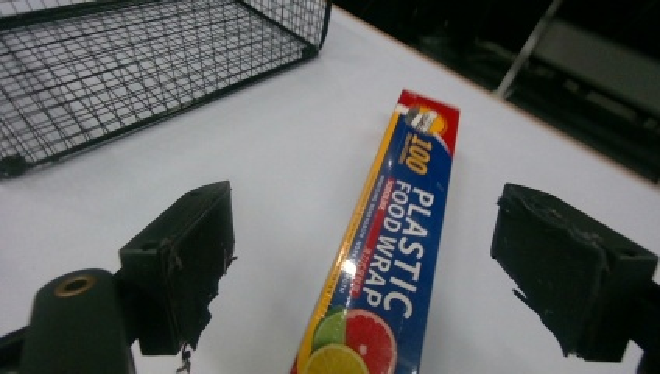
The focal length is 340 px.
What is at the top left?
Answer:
A black wire mesh basket
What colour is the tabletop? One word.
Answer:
White
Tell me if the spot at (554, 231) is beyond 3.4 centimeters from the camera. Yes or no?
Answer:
Yes
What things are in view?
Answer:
Wire basket, food wrap box, gripper fingers
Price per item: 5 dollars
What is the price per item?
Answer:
The price per item is 5 dollars.
